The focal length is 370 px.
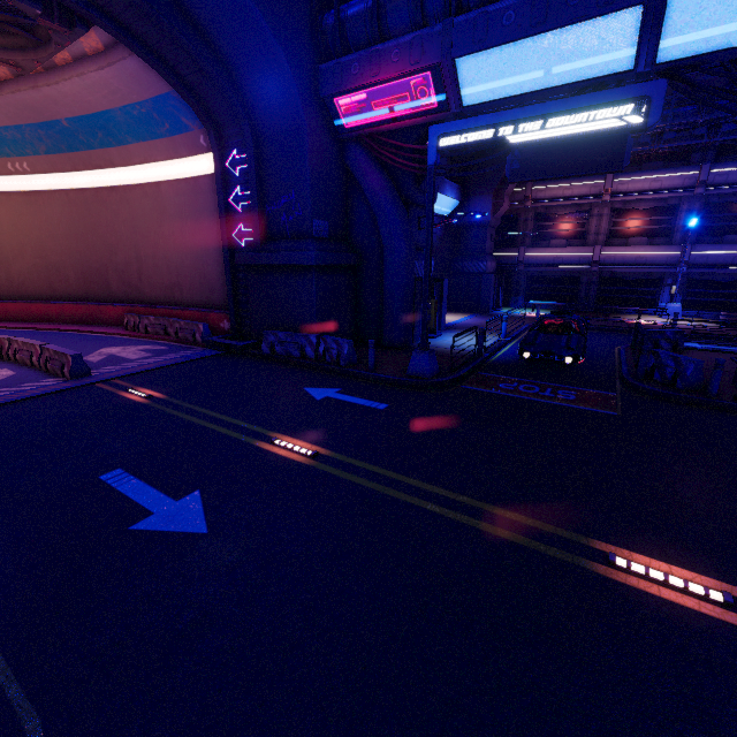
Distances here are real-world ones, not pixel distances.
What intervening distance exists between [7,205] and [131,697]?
2956 centimetres

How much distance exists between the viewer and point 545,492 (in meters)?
6.30

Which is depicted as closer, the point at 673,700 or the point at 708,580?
the point at 673,700

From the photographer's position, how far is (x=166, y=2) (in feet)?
36.7

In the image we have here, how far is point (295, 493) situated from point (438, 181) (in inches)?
631

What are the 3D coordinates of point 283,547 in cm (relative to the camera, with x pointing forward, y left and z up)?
(507, 116, -246)

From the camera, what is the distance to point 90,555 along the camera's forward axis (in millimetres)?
4922

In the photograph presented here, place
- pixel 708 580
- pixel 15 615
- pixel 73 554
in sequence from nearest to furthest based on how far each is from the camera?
pixel 15 615, pixel 708 580, pixel 73 554

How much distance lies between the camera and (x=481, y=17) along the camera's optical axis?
10.2 m

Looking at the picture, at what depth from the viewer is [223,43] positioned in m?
12.3

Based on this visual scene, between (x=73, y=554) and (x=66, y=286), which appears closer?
(x=73, y=554)

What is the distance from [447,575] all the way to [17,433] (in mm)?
9825

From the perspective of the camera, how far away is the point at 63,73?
15258 mm

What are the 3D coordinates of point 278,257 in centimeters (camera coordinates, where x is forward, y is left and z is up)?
(1457, 357, 439)

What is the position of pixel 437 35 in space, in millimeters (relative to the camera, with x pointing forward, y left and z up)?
(10922, -2031, 9881)

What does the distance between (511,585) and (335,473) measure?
3.40 meters

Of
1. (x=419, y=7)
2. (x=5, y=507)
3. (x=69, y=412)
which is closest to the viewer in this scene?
(x=5, y=507)

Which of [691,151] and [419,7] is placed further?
[691,151]

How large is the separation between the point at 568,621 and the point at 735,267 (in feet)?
96.7

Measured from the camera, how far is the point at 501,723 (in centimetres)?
314

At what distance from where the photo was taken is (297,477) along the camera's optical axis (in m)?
6.73

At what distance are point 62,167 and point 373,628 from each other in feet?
88.6

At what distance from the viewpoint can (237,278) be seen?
17.0 metres
